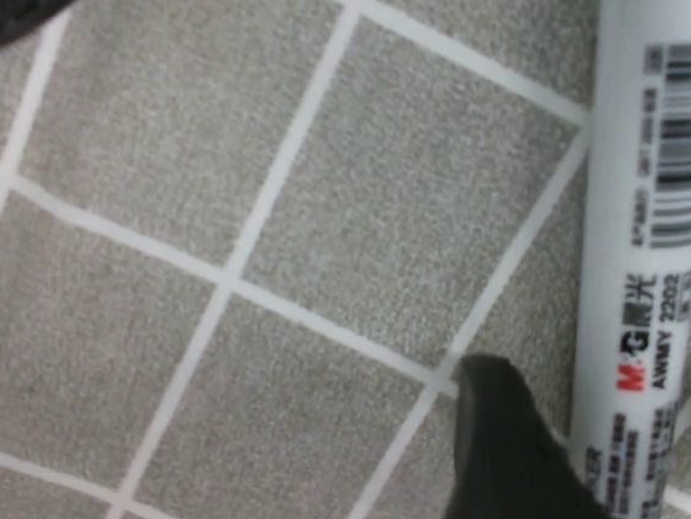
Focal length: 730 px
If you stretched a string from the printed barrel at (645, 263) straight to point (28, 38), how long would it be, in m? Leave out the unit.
0.097

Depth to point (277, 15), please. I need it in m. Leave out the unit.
0.108

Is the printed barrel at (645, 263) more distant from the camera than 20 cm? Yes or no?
no

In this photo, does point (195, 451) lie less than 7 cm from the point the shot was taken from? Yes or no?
no

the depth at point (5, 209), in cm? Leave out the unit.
11.9

